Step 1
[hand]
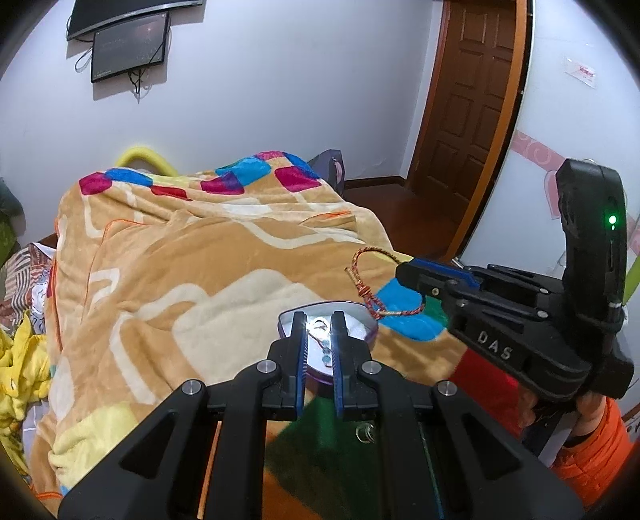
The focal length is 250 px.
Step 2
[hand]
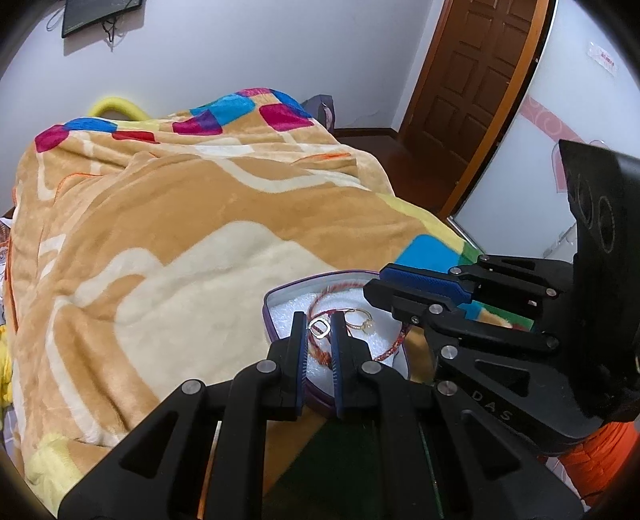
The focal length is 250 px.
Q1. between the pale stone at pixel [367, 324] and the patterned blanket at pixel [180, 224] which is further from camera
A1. Looks like the patterned blanket.

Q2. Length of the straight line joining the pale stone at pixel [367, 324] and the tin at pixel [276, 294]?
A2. Close to 6.2 cm.

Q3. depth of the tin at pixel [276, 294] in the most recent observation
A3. Close to 15.4 cm.

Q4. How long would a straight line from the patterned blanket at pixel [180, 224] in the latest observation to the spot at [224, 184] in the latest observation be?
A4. My estimate is 6.3 cm.

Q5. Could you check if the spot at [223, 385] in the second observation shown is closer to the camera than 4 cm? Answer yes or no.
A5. No

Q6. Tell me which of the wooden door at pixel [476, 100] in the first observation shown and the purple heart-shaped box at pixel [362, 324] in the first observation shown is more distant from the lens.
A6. The wooden door is farther.

